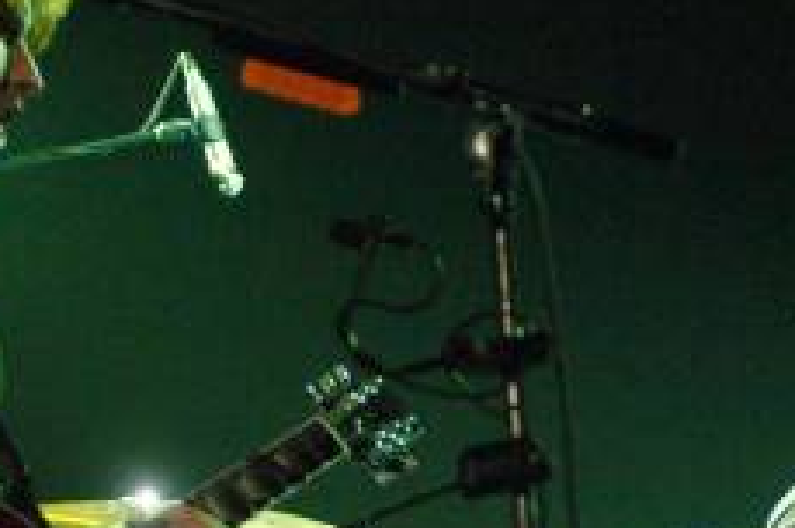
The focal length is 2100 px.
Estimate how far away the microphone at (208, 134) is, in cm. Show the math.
Edges: (182, 52), (233, 198)
Actual size parallel to the image plane: about 42.0 cm
Apparent size = sqrt((233 - 182)^2 + (198 - 52)^2) = 155 px
Distance = focal length * actual size / apparent size = 2100 * 42.0 / 155 = 569.0 cm
